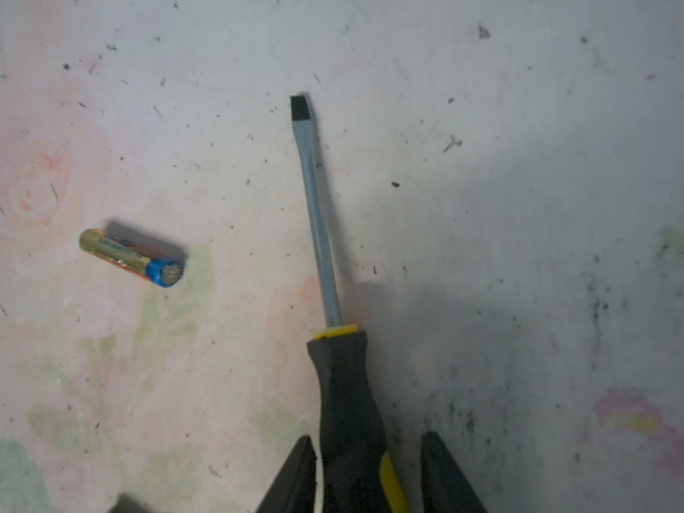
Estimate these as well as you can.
Work out how far the spot at pixel (188, 204) is from the camera's viewpoint. No need to be exact.
Answer: ~13 centimeters.
In terms of depth, which comes first from the camera: the spot at pixel (17, 488) or the spot at pixel (419, 496)?
Answer: The spot at pixel (419, 496).
How far does the camera sit from the spot at pixel (233, 152)? No need to be exact.
Answer: ~12 centimeters.
I'd like the distance from the camera to the spot at pixel (655, 198). No need to be exact.
Answer: ~8 centimeters.
What's the distance to the spot at pixel (27, 354) from the camera position? No need to be exact.
Answer: ~15 centimeters.
